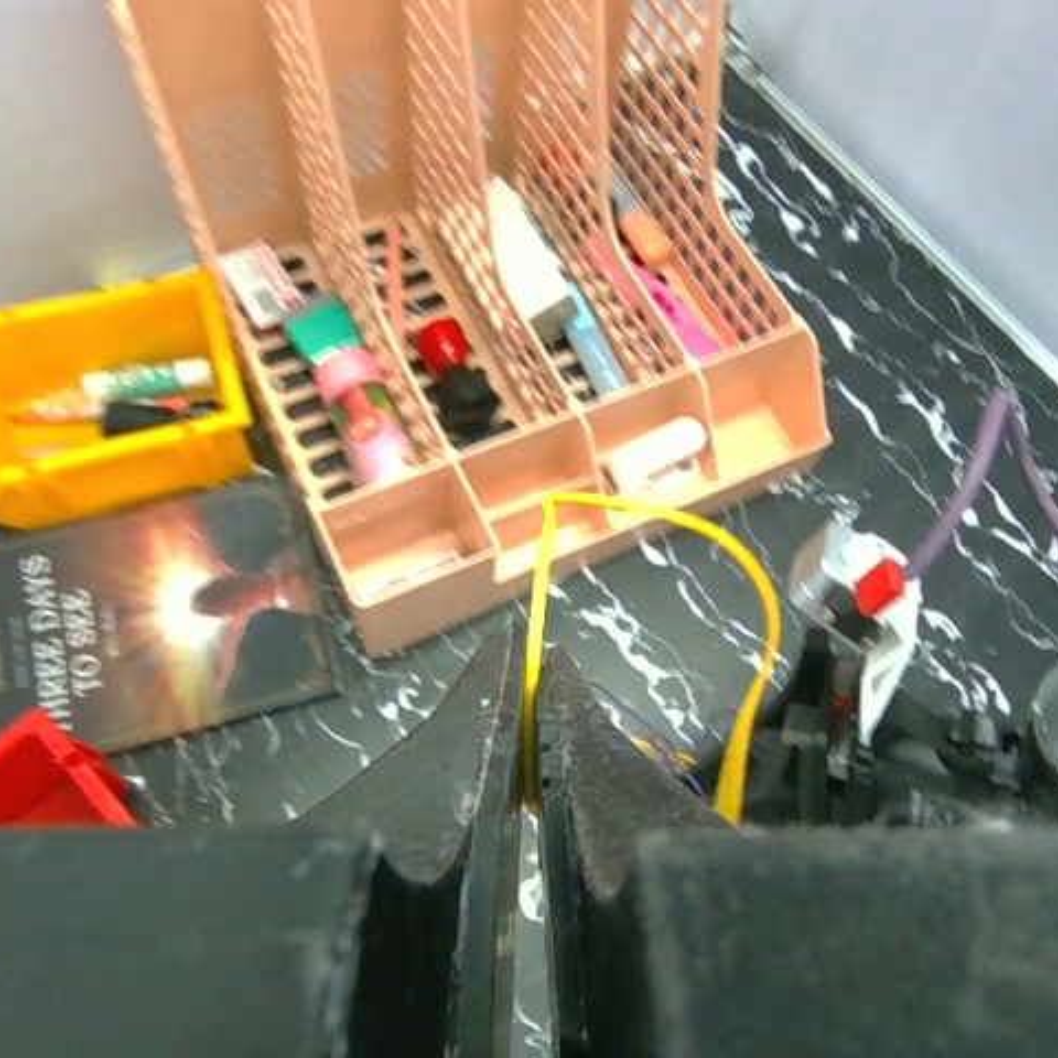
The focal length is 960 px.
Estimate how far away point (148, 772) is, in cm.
54.0
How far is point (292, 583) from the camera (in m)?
0.584
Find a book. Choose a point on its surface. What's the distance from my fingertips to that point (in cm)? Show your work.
Where the fingertips would meet: at (527, 651), depth ≈ 14.9 cm
Book: at (148, 622), depth ≈ 56.6 cm
Forward = object depth − fingertip depth = 56.6 − 14.9 = 41.7 cm
Right of the fingertips ≈ -23.2 cm
Down from the fingertips ≈ 3.3 cm
Total distance = √(forward² + right² + down²) = √(41.7² + (-23.2)² + 3.3²) = 47.8 cm
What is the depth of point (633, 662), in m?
0.592
